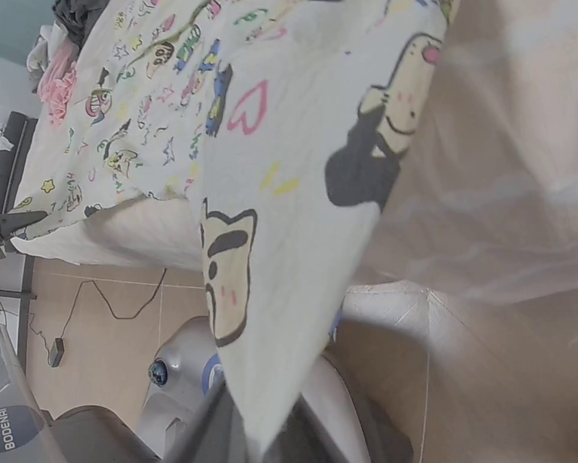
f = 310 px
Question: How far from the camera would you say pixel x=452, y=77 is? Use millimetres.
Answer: 127 millimetres

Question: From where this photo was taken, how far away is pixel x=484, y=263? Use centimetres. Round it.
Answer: 19 centimetres

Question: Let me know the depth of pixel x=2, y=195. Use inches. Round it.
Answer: 71 inches

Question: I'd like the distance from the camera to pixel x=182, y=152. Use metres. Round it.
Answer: 0.23 metres

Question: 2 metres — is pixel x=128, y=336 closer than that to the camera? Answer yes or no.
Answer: yes

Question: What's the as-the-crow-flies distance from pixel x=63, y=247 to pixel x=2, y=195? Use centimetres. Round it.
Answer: 217 centimetres

